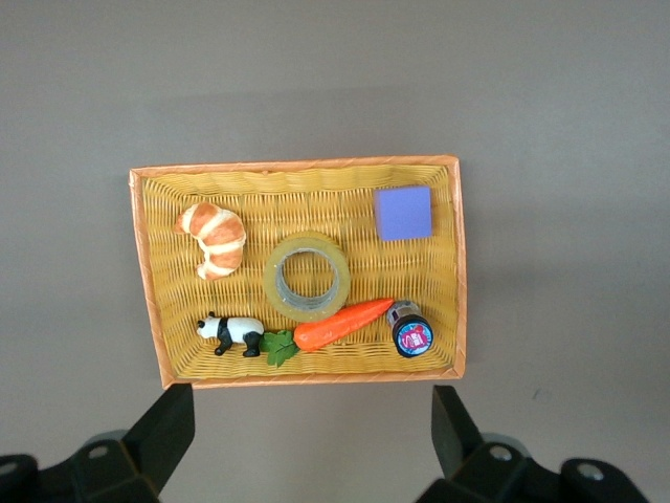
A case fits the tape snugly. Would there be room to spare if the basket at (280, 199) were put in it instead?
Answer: no
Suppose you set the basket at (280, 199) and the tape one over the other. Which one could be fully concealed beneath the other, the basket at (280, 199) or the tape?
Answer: the tape
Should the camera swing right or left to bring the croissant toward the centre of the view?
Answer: left
